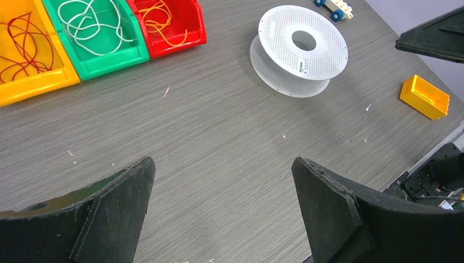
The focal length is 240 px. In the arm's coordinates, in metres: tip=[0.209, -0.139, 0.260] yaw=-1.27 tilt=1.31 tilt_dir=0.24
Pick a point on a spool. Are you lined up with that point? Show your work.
Spool: at (299, 49)
Spot straight below the gripper: (197, 209)
Offset right in the picture: about 0.179 m
Offset up in the picture: about 0.301 m
Picture right, in the arm's axes = (cos(yaw), sin(yaw)) = (cos(-1.27), sin(-1.27)) = (0.296, -0.955)
Picture up, in the arm's axes = (-sin(yaw), cos(yaw)) = (0.955, 0.296)
Move = offset right * picture right + offset up * picture up = 0.179 * (0.296, -0.955) + 0.301 * (0.955, 0.296) = (0.340, -0.082) m
Target = tip + move = (0.209, -0.139) + (0.340, -0.082) = (0.549, -0.221) m
Length of the move = sqrt(0.340^2 + (-0.082)^2) = 0.350 m
Lined up (within 0.02 m)? 0.350 >= 0.02, so no
